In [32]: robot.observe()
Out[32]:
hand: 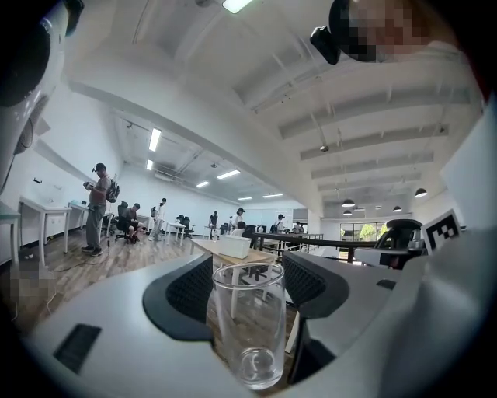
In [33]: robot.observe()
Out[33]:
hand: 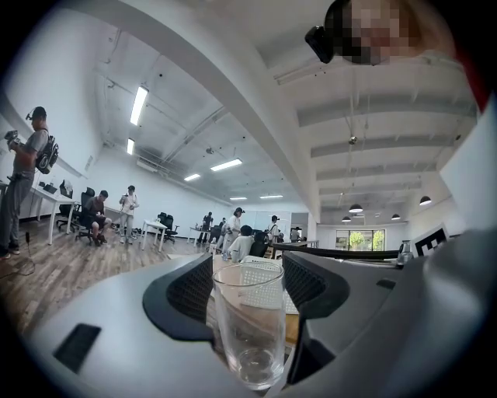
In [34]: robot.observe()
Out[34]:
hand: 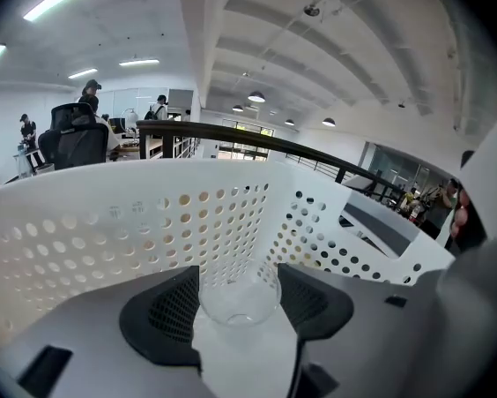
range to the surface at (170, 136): 0.60 m
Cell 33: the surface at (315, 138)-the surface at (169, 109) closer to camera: the surface at (169, 109)
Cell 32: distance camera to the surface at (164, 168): 5.31 m
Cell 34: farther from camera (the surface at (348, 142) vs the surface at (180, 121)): the surface at (348, 142)
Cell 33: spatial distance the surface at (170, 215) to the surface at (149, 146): 3.27 m
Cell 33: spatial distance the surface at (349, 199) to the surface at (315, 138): 4.81 m
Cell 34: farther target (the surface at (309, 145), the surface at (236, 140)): the surface at (309, 145)
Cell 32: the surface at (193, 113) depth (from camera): 1.30 m
